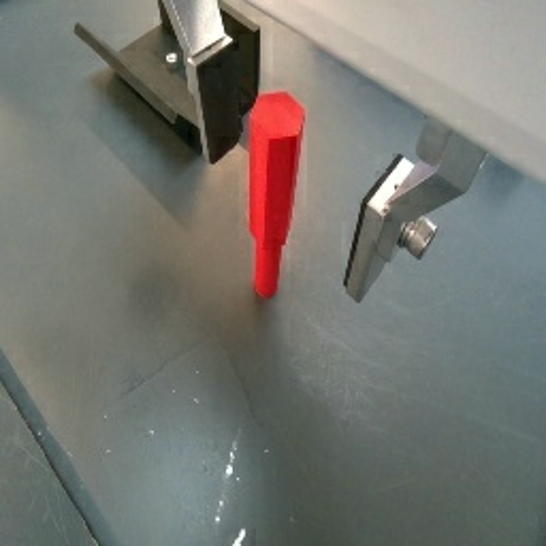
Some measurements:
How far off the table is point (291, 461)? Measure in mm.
It's 0mm up.
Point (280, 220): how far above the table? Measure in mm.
It's 60mm up.
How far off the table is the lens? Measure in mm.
It's 186mm up.
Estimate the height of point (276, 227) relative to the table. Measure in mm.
Its height is 57mm.
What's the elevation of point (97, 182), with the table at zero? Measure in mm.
It's 0mm up.
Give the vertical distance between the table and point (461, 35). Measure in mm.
It's 154mm up.
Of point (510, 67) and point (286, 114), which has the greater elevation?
Point (510, 67) is higher.
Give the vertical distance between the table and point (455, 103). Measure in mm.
It's 146mm up.
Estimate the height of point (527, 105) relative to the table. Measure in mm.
It's 151mm up.
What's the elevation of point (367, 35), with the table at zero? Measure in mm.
Its height is 147mm.
